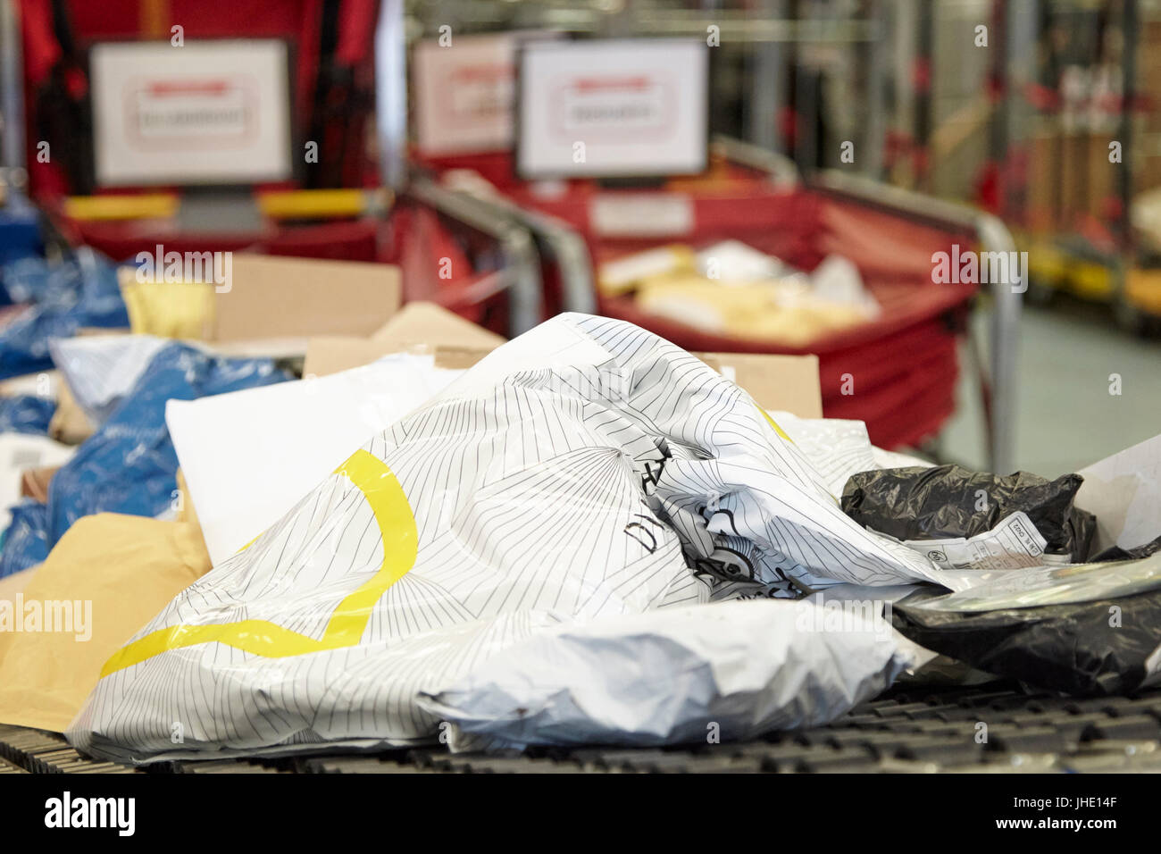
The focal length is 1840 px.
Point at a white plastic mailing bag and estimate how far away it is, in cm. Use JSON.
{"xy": [480, 552], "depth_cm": 111.3}
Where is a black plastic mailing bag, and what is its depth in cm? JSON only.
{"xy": [972, 509], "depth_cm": 118.6}
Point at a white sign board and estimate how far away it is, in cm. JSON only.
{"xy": [192, 112], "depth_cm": 266.1}
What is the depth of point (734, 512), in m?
1.140
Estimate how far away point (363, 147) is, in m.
3.080
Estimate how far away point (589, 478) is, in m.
1.139
